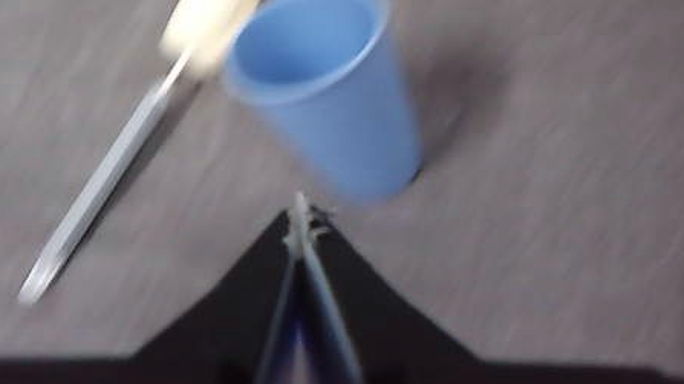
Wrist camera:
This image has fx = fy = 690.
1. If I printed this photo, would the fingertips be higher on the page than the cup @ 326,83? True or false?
False.
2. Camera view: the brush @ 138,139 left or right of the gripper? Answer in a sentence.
With respect to the fingers, the brush @ 138,139 is located on the left.
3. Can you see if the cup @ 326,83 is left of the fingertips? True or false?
False
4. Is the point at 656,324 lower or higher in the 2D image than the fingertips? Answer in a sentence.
In the 2D image, the point at 656,324 appears lower than the fingertips.
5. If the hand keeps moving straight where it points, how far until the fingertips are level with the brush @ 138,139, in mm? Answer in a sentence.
Depth-wise, along the approach, the brush @ 138,139 lies in front of the fingers by 329 millimeters.
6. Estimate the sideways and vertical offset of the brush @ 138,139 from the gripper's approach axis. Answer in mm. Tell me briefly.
Move the gripper 115 millimeters left and 135 millimeters down.
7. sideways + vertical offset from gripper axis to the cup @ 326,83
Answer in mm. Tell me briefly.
Go 11 millimeters right and 31 millimeters down.
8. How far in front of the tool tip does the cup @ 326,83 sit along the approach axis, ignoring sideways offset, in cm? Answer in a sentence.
Along the gripper's pointing direction, the cup @ 326,83 lies ahead of the fingertips by 16.5 centimeters.
